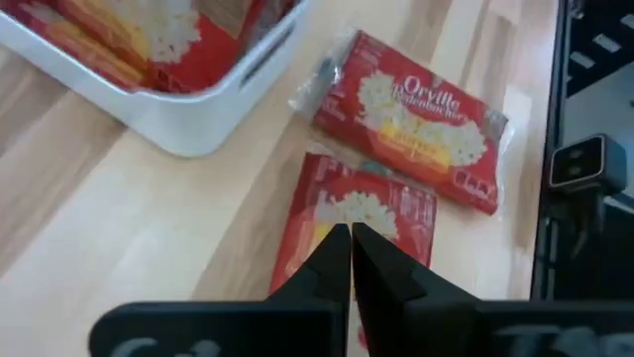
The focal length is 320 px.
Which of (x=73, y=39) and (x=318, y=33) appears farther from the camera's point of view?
(x=318, y=33)

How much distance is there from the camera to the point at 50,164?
0.203 metres

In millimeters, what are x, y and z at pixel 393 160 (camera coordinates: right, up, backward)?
(61, 18, -264)

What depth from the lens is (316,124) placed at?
11.15 inches

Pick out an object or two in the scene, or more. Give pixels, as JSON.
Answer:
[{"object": "basket", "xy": [213, 107]}]

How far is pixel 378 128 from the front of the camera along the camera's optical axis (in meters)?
0.264

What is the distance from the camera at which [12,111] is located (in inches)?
8.10

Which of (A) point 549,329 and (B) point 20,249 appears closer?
(A) point 549,329

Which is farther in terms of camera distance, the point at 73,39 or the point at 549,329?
the point at 73,39

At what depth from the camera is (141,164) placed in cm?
22.3

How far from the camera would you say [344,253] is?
0.265 ft

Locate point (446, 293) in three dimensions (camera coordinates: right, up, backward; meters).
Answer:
(0.024, -0.021, -0.060)

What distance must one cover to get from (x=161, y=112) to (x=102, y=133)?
0.272ft

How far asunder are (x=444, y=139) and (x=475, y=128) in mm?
42

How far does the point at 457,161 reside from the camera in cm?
27.8

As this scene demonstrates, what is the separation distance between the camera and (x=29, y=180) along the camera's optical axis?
19.6 cm

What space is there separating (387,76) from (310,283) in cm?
25.5

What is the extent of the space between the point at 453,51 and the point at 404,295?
1.223 feet
